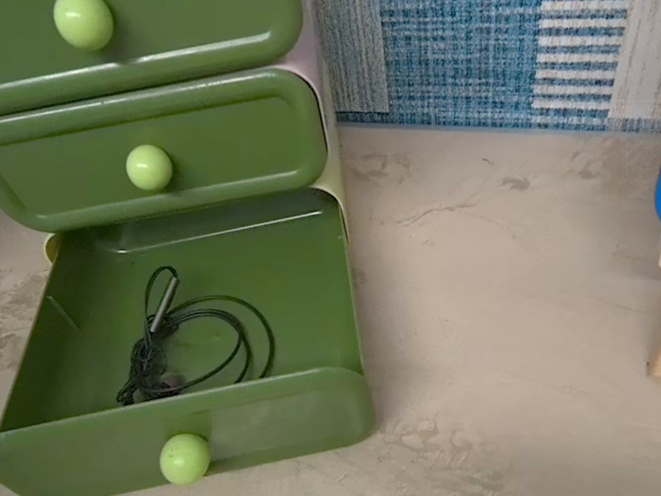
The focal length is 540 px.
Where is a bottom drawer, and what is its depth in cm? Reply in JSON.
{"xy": [74, 446], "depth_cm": 27.1}
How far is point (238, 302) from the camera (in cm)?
39.2
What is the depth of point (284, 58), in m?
0.291
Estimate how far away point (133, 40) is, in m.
0.267
